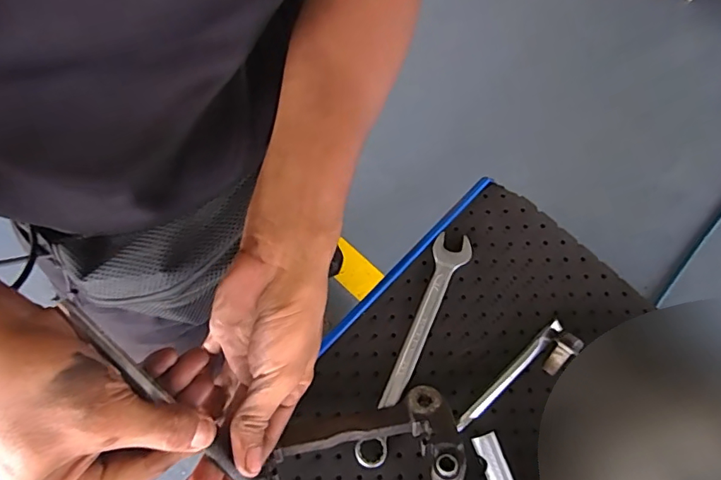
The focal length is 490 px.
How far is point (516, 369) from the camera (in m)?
0.402
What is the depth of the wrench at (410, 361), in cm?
41.6
